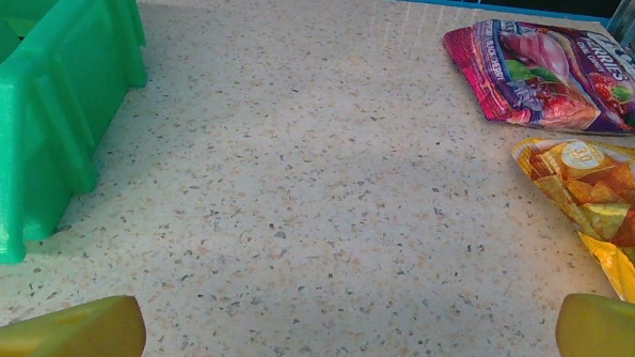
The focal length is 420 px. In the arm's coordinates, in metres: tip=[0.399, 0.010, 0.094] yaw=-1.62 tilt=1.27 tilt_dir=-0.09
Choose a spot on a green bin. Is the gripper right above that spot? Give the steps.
Green bin: pixel (72, 37)
Where the gripper would land: below the picture
Offset right in the picture ≈ -0.121 m
Offset up in the picture ≈ 0.126 m
Picture right, in the arm's axes = (cos(yaw), sin(yaw)) = (cos(-1.62), sin(-1.62)) = (-0.049, -0.999)
Picture up, in the arm's axes = (-sin(yaw), cos(yaw)) = (0.999, -0.049)
Move = offset right × picture right + offset up × picture up = -0.121 × (-0.049, -0.999) + 0.126 × (0.999, -0.049) = (0.132, 0.115) m
New position = tip + move = (0.399, 0.010) + (0.132, 0.115) = (0.531, 0.125) m
Length of the move = √(0.132² + 0.115²) = 0.175 m
Lined up (within 0.02 m)? 0.175 ≥ 0.02, so no
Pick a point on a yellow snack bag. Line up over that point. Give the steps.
Yellow snack bag: pixel (620, 192)
Where the gripper would land: below the picture
Offset right in the picture ≈ 0.142 m
Offset up in the picture ≈ 0.095 m
Picture right, in the arm's axes = (cos(yaw), sin(yaw)) = (cos(-1.62), sin(-1.62)) = (-0.049, -0.999)
Picture up, in the arm's axes = (-sin(yaw), cos(yaw)) = (0.999, -0.049)
Move = offset right × picture right + offset up × picture up = 0.142 × (-0.049, -0.999) + 0.095 × (0.999, -0.049) = (0.088, -0.147) m
New position = tip + move = (0.399, 0.010) + (0.088, -0.147) = (0.487, -0.137) m
Length of the move = √(0.088² + (-0.147)²) = 0.171 m
Lined up before moving (within 0.02 m)? 0.171 ≥ 0.02, so no
